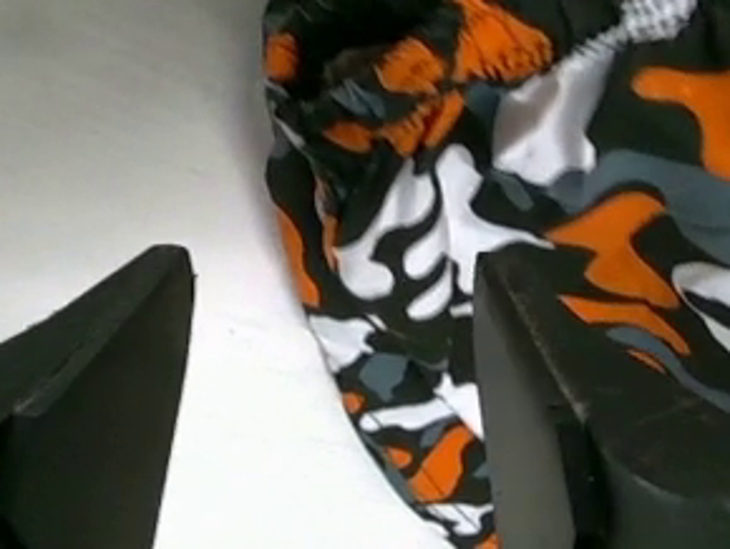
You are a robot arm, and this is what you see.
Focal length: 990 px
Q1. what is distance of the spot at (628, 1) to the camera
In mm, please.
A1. I'd say 164 millimetres.

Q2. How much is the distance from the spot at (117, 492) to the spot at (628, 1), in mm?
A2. 112 millimetres or so.

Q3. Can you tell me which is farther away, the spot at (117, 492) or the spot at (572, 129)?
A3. It's the spot at (572, 129).

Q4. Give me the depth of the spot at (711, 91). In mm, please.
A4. The camera is 174 millimetres from the spot at (711, 91).

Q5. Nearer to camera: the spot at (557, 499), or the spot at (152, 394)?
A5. The spot at (557, 499), by the look of it.

